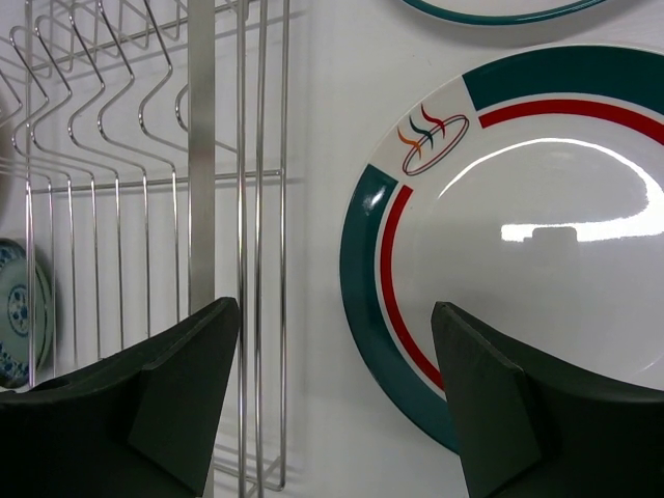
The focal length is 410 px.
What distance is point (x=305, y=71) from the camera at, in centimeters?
That's 26.1cm.
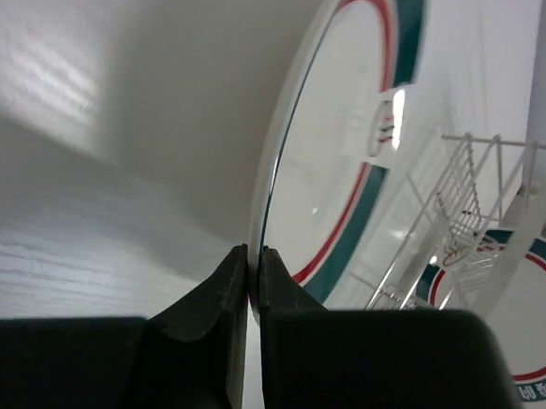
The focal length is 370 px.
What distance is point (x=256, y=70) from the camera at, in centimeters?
That's 16.5cm.
